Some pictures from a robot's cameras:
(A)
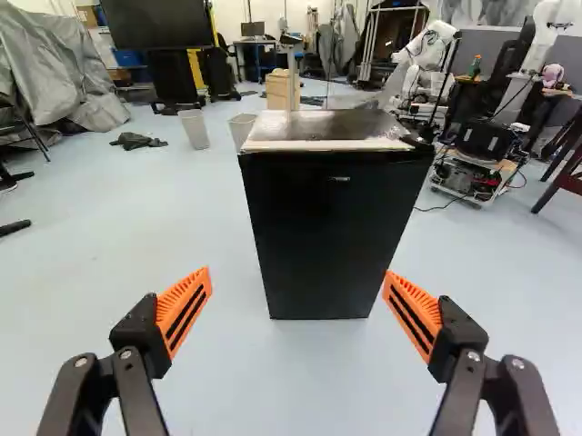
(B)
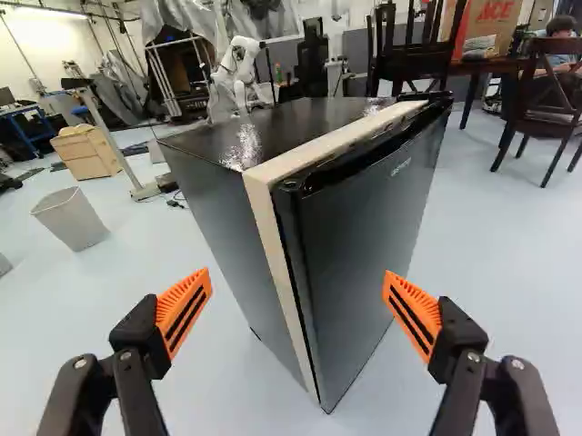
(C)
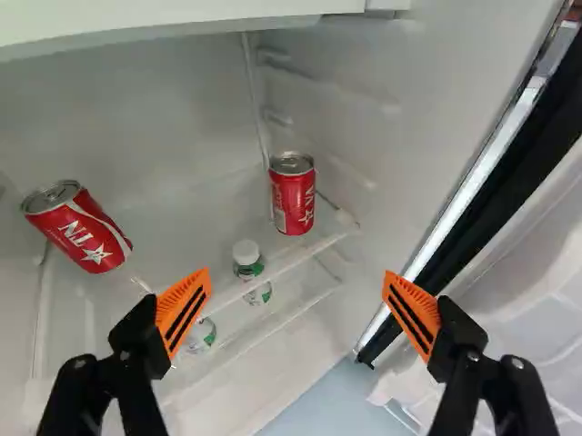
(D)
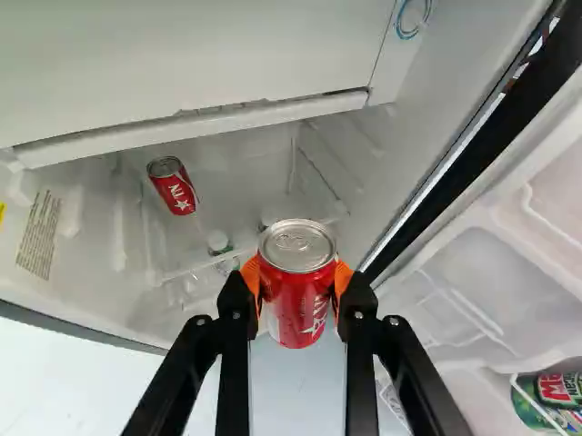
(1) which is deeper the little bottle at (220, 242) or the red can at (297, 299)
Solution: little bottle
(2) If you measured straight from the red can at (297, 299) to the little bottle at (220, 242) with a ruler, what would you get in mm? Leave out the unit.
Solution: 344
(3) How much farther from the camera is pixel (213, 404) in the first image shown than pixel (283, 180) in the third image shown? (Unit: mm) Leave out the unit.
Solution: 534
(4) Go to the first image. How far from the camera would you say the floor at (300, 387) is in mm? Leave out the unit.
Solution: 820
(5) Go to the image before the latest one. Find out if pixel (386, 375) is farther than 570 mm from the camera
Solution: No
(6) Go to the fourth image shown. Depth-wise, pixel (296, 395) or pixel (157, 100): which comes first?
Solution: pixel (157, 100)
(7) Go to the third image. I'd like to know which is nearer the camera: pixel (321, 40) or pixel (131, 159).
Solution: pixel (321, 40)
